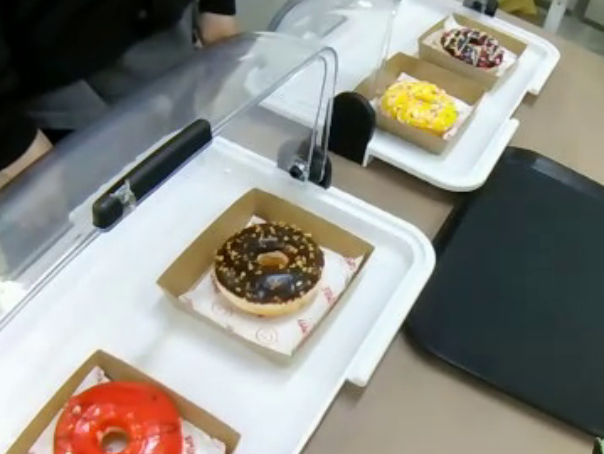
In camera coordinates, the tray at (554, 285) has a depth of 57 cm.
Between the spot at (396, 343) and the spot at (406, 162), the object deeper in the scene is the spot at (406, 162).
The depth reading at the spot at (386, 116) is 69 cm.
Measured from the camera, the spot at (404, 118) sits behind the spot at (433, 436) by 24 cm.
